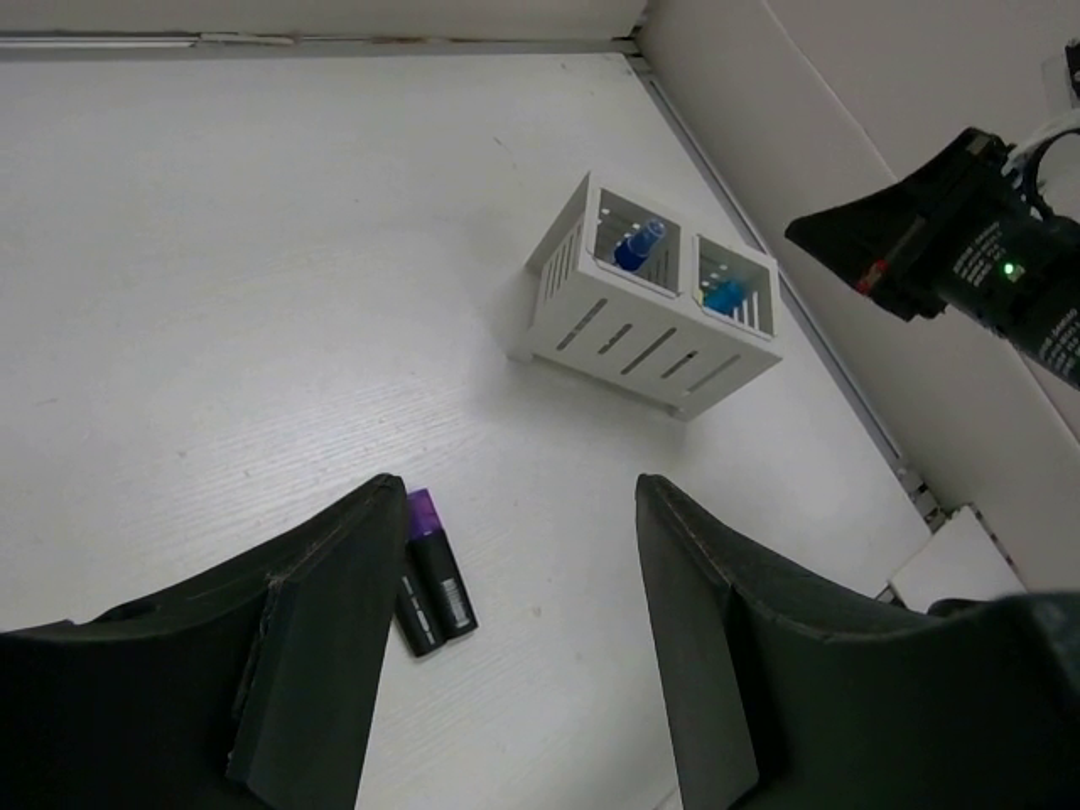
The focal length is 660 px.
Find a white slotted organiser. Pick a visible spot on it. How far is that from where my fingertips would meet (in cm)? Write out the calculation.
Where the fingertips would meet: pixel (518, 486), depth ≈ 14.9 cm
White slotted organiser: pixel (638, 329), depth ≈ 51.7 cm
Forward = object depth - fingertip depth = 51.7 - 14.9 = 36.8 cm
Right of the fingertips ≈ 7.9 cm
Down from the fingertips ≈ -8.2 cm
Distance = sqrt(forward^2 + right^2 + down^2) = sqrt(36.8^2 + 7.9^2 + (-8.2)^2) = 38.5 cm
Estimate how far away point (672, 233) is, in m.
0.537
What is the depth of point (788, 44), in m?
0.741
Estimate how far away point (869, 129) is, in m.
0.708
